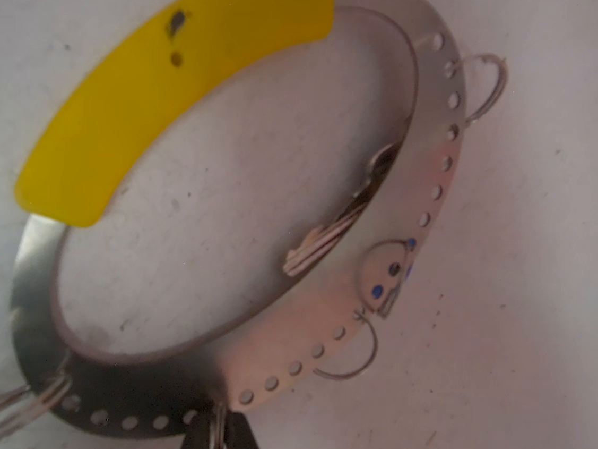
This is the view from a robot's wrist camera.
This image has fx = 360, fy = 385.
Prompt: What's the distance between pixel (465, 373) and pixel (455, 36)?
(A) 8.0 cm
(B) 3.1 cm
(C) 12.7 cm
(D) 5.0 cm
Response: C

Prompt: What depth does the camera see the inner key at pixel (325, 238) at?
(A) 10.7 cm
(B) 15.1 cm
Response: A

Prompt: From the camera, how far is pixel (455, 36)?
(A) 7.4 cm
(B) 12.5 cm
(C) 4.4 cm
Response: B

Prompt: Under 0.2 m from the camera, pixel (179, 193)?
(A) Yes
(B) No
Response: A

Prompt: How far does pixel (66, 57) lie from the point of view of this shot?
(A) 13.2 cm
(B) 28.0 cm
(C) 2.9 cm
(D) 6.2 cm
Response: D

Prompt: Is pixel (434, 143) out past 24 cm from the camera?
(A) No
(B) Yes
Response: A

